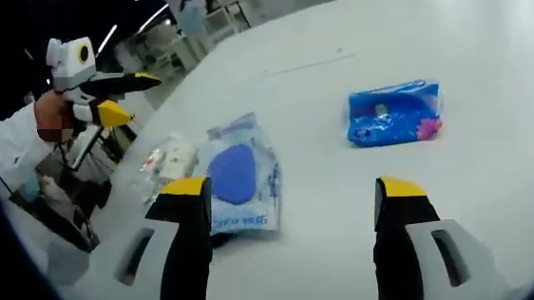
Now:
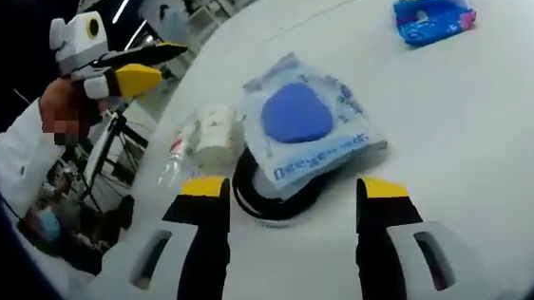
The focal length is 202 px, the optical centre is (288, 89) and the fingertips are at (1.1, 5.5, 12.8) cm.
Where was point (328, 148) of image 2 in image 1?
[235, 217]
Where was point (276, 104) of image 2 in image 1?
[222, 161]
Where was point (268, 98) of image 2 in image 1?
[220, 151]
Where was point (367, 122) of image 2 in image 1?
[274, 208]
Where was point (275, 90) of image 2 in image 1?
[228, 145]
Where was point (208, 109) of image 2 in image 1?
[174, 145]
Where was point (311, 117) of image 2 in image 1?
[241, 183]
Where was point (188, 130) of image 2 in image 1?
[157, 156]
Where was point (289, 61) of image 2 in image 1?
[247, 120]
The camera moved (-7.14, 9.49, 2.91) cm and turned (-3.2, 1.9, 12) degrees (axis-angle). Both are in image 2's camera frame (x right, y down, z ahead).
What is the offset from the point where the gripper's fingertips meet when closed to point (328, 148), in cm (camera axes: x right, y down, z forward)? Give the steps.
Match in image 1: (235, 217)
Lens distortion: too large to triangulate
Estimated depth ≈ 17.0 cm
Right of the camera ≈ 3.5 cm
Down from the camera ≈ 5.2 cm
From the fingertips = (right, down, depth) − fingertips = (3.5, 5.2, 17.0) − (1.1, 5.5, 12.8) = (2.4, -0.3, 4.2) cm
Would the fingertips close on that exact spot? no
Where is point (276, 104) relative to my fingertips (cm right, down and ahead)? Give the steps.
Match in image 1: (222, 161)
Lens distortion: too large to triangulate
Estimated depth ≈ 25.6 cm
Right of the camera = (x − centre x) × depth ÷ focal length = (276 − 288) × 25.6 ÷ 202 = -1.5 cm
Down from the camera = (y − centre y) × depth ÷ focal length = (104 − 89) × 25.6 ÷ 202 = 1.9 cm
From the fingertips = (right, down, depth) − fingertips = (-1.5, 1.9, 25.6) − (1.1, 5.5, 12.8) = (-2.6, -3.6, 12.8) cm
Would the fingertips close on that exact spot? no
